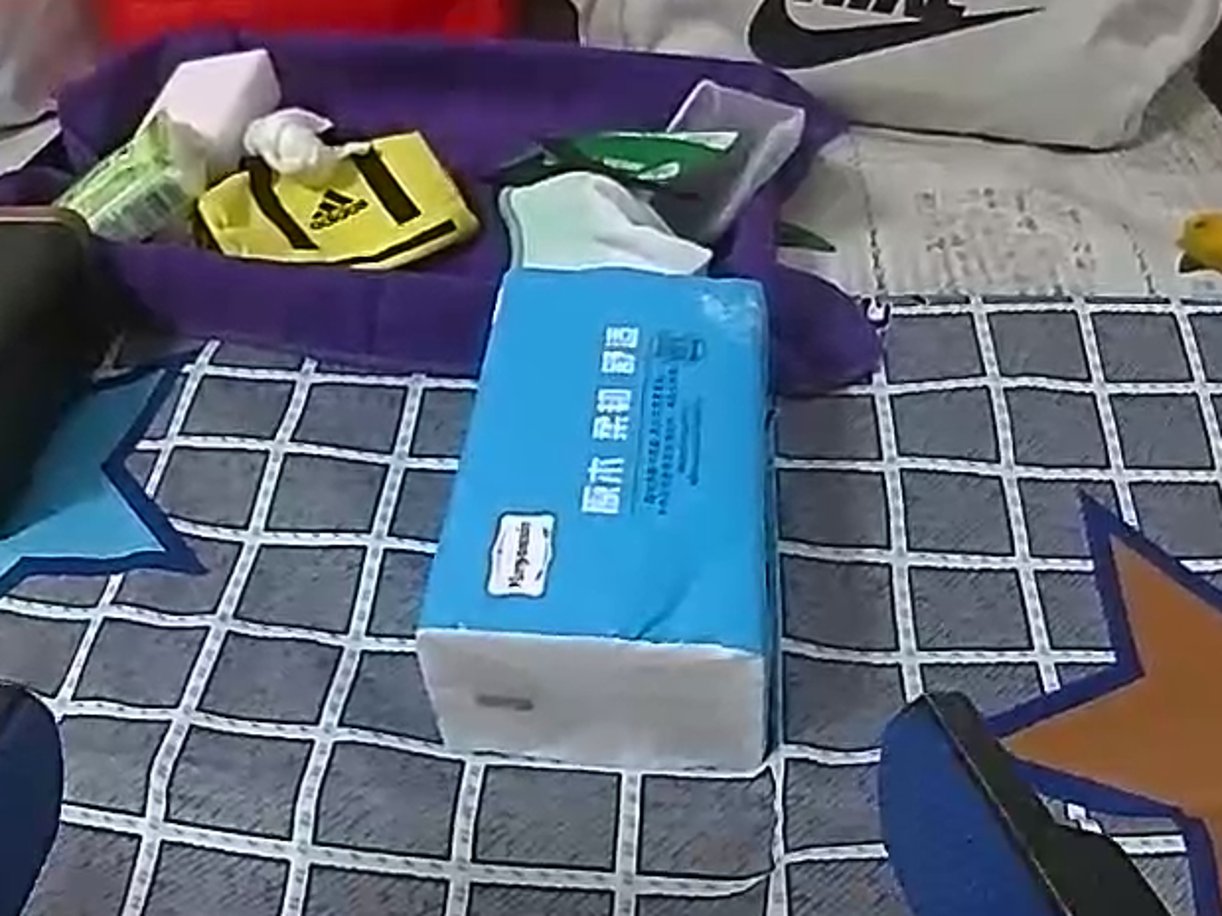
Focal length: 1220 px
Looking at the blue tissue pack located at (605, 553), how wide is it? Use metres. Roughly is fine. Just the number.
0.09
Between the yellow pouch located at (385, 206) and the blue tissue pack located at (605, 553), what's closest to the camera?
blue tissue pack
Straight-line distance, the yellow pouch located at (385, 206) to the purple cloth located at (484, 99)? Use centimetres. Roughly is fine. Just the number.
12
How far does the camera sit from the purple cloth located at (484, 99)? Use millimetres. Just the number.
597
